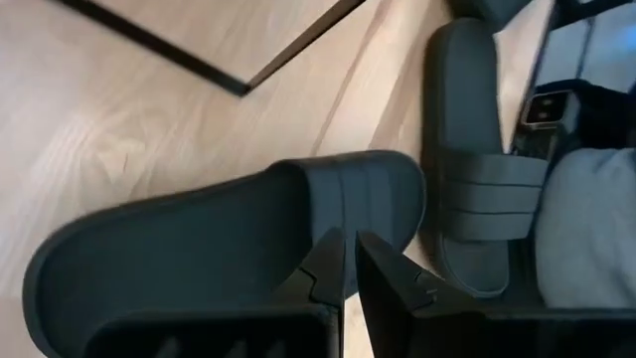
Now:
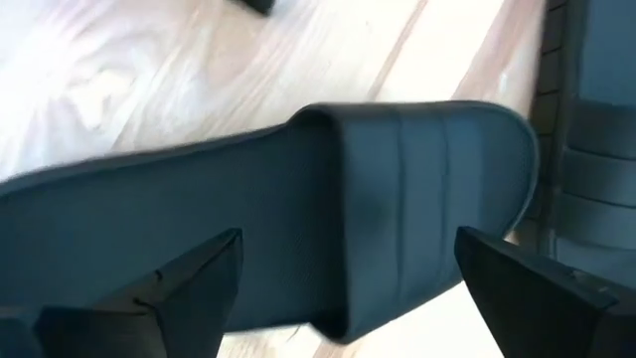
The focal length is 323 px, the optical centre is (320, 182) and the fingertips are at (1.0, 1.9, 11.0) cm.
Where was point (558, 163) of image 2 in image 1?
[439, 188]
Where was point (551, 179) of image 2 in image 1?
[436, 199]
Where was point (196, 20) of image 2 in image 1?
[190, 101]
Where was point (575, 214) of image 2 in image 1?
[452, 221]
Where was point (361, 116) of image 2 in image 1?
[315, 165]
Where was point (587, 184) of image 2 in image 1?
[457, 201]
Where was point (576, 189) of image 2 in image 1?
[451, 205]
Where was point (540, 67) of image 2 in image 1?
[423, 123]
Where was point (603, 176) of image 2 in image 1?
[465, 195]
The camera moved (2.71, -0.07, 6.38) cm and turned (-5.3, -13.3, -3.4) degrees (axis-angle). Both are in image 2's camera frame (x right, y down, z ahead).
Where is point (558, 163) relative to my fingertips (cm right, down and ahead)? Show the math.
Same point in image 1: (439, 188)
Lens distortion: small, but the shift is too small to rely on once the turn is undone
Depth by eye ≈ 19.2 cm
Right of the camera ≈ 14.4 cm
Down from the camera ≈ -1.2 cm
Offset = (right, down, depth) − fingertips = (14.4, -1.2, 19.2) − (1.0, 1.9, 11.0) = (13.4, -3.1, 8.2) cm
If I closed now, would that point be between the fingertips? no
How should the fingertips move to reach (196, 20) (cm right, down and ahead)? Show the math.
Same point in image 1: (190, 101)
Lens distortion: small
With the camera's turn undone = (190, 101) rotated by (5.3, 13.3, 3.4) degrees = (274, 69)
Disparity in x = 274 − 196 = 78 px
Pixels from centre = 274 − 320 = -46 px
Depth = (focal length × move right − pixels from centre × move ahead) ÷ disparity = (323 × 2.71 − (-46) × 6.38) ÷ 78 = (875.33 − (-293.48)) ÷ 78 = 1168.81 ÷ 78 = 15.0 cm
Right of the camera = (x − centre x) × depth ÷ focal length = (196 − 320) × 15.0 ÷ 323 = -5.8 cm
Down from the camera = (y − centre y) × depth ÷ focal length = (20 − 182) × 15.0 ÷ 323 = -7.5 cm
Offset = (right, down, depth) − fingertips = (-5.8, -7.5, 15.0) − (1.0, 1.9, 11.0) = (-6.8, -9.4, 4.0) cm
If I closed now, would that point be between the fingertips? no
